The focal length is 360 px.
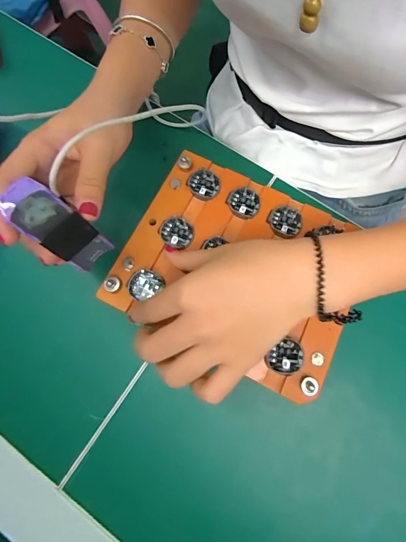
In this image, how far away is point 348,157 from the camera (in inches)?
13.26

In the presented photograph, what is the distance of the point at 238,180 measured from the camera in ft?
1.03

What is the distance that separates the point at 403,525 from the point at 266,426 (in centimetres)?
10.9

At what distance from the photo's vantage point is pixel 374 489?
0.913 feet

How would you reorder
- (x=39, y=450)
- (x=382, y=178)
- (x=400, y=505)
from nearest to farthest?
(x=400, y=505) < (x=39, y=450) < (x=382, y=178)

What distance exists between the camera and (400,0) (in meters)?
0.15

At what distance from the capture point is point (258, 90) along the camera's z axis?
1.019 ft

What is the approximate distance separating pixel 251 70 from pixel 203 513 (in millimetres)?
365

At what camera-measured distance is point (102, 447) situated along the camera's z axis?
0.31m

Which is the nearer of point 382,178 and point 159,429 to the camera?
point 159,429

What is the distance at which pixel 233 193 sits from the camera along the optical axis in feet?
1.01

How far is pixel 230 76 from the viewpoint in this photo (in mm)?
393

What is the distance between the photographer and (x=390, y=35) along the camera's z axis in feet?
0.53

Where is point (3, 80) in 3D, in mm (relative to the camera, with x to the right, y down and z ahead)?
(-213, -208, 379)

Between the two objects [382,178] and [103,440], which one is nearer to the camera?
[103,440]

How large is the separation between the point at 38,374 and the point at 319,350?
9.00 inches

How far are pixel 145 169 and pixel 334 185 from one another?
7.74 inches

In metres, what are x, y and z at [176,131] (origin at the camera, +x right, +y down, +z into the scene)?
(-0.026, -0.141, 0.340)

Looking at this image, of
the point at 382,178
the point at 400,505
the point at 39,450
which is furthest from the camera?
the point at 382,178

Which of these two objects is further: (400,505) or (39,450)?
(39,450)

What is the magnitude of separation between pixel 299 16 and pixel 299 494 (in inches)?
12.88

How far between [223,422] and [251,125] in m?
0.28

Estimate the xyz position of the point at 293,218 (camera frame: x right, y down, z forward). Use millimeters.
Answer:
(80, -48, 302)
